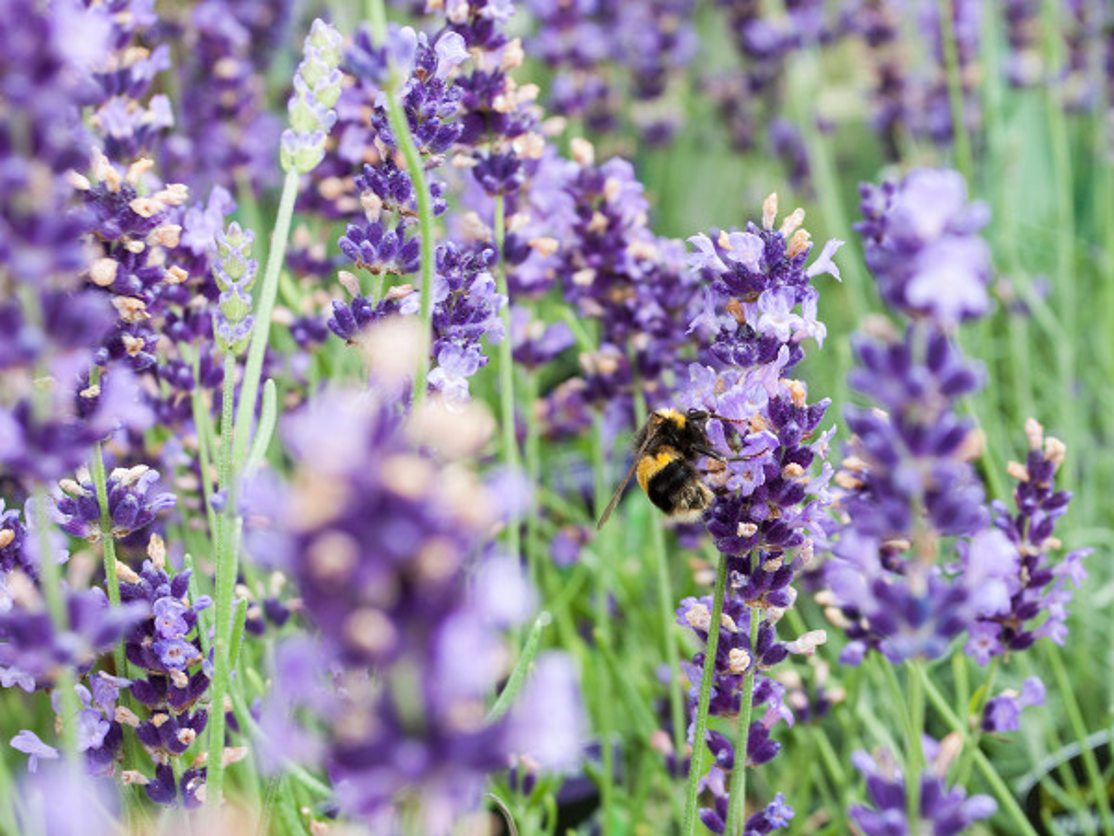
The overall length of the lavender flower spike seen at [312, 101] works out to 21 millimetres.
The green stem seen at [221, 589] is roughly 2 millimetres across.
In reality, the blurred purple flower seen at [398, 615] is 23 millimetres wide.
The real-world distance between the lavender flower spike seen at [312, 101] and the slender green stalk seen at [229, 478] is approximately 53 millimetres.
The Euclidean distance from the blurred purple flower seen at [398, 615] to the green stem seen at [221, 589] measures 64 millimetres.
